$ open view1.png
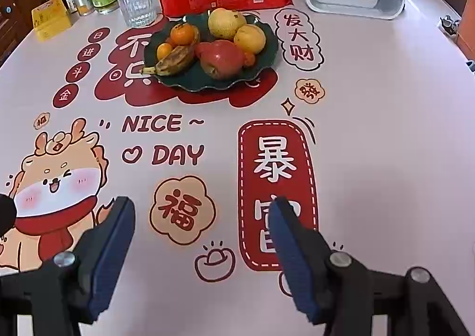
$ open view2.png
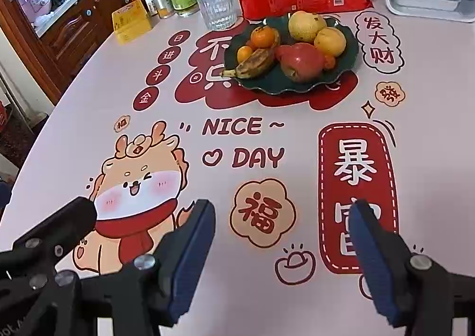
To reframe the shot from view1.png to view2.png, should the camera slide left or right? Left
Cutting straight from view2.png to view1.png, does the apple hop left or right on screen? Left
